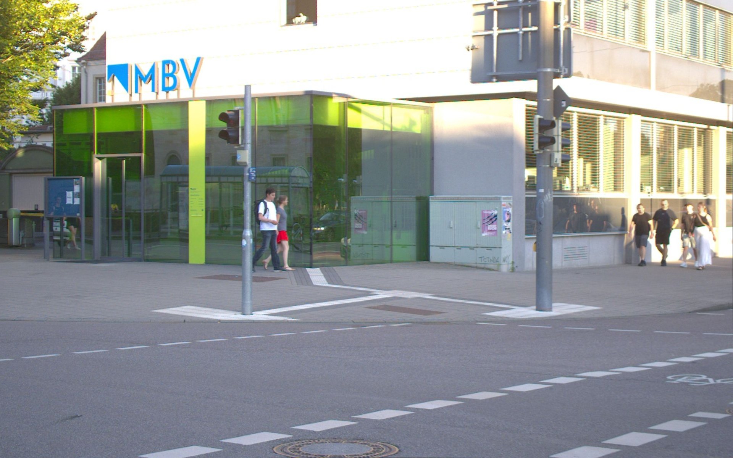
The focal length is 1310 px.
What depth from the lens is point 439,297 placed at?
22.9m

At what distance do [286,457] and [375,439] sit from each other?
86 cm

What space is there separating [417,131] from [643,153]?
738 cm

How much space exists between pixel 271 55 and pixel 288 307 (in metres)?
15.1

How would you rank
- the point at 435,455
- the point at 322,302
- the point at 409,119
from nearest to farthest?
the point at 435,455
the point at 322,302
the point at 409,119

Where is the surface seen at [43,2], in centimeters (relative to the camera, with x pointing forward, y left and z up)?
(3699, 907, 623)

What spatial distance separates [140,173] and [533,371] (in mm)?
20646

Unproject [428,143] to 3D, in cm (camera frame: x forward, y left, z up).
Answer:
(3253, -160, 200)

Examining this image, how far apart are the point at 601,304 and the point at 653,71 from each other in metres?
14.0

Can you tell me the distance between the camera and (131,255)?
3205 centimetres

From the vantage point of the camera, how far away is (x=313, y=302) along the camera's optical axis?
21.7 meters

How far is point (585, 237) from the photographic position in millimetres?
33659

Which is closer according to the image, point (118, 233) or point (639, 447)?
point (639, 447)

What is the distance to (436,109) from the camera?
32102 millimetres

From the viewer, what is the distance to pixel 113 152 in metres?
32.1

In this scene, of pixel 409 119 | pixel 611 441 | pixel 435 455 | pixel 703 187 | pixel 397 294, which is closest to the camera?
pixel 435 455

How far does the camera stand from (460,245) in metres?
31.3

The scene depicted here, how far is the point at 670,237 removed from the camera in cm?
3573

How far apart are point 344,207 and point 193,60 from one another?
17.7 ft

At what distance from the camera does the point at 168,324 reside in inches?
727

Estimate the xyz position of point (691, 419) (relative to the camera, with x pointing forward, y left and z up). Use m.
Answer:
(9.63, -2.41, -1.43)

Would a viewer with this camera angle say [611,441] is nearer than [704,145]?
Yes

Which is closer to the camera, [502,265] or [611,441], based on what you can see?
[611,441]
